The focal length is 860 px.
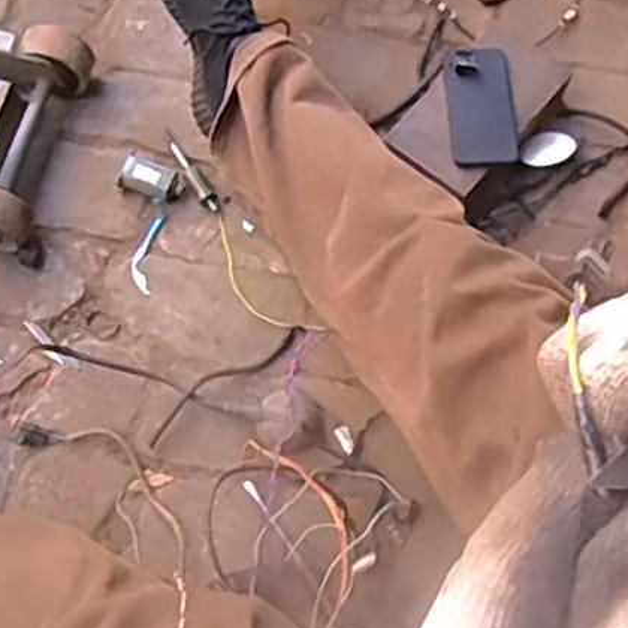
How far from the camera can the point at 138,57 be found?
3.493ft

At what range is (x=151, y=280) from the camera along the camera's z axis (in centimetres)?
97.9

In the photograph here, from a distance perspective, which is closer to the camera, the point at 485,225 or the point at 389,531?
the point at 389,531

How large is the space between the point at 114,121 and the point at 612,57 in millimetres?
625

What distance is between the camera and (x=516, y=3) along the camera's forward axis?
1.080 metres

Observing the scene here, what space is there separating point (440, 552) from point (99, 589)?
0.373 metres

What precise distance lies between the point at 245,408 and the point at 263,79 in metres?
0.342

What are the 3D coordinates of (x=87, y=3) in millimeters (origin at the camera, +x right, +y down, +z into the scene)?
(-288, -395, 1085)

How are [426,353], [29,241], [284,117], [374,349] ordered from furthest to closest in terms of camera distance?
[29,241] → [284,117] → [374,349] → [426,353]

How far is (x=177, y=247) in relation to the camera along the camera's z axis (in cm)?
99.3

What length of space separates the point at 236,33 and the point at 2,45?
27.9cm

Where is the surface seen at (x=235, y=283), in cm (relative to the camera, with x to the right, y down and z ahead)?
(-8.9, -3.5, 97.6)

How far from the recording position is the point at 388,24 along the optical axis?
3.557 feet

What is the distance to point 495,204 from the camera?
1016 millimetres

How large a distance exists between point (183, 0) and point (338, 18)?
232mm

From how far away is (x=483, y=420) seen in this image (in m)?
0.625

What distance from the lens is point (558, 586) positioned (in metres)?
0.197

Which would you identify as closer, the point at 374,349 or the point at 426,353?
the point at 426,353

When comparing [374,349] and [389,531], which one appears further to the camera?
[389,531]

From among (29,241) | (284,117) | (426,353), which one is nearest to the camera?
(426,353)

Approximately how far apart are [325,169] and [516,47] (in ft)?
1.246

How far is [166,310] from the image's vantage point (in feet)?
3.175

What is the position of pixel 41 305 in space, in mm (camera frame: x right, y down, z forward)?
(-307, -10, 969)
